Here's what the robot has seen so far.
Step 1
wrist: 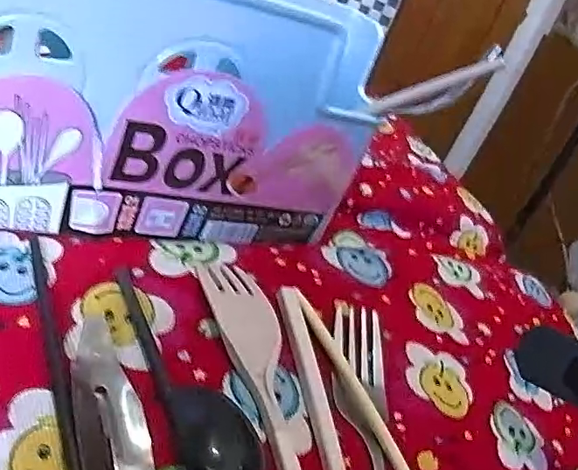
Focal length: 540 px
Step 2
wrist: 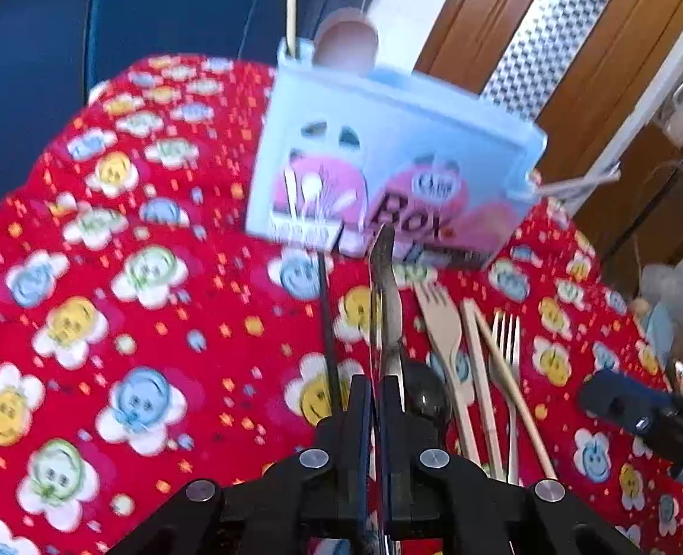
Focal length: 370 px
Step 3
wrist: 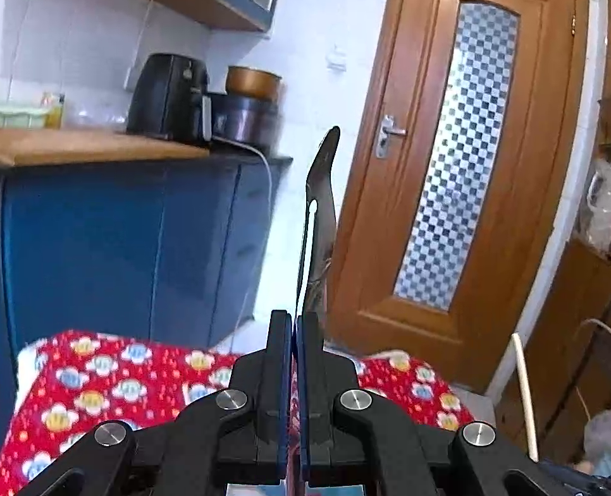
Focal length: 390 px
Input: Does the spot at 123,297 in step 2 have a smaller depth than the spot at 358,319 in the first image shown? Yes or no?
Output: Yes
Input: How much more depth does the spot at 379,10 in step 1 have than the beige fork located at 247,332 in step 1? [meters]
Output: 1.257
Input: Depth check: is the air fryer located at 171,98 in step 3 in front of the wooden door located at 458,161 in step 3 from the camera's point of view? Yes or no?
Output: Yes
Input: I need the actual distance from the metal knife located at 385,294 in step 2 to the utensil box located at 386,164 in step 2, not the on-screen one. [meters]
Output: 0.079
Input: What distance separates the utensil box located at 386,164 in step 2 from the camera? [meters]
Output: 0.189
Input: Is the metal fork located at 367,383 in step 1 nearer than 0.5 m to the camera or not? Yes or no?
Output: Yes
